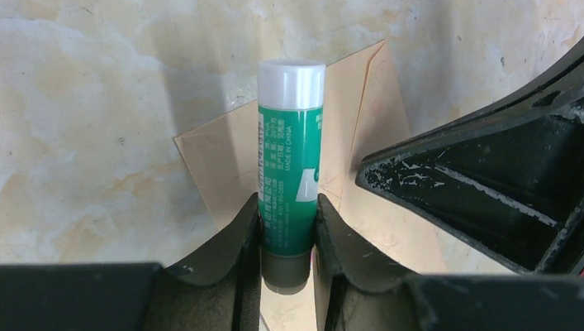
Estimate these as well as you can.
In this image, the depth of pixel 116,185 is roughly 0.13 meters.
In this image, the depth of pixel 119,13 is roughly 0.12 meters.
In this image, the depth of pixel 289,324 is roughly 0.17 meters.
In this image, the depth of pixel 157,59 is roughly 0.13 meters.
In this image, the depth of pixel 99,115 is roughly 0.12 meters.
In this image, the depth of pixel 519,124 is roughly 0.13 meters.
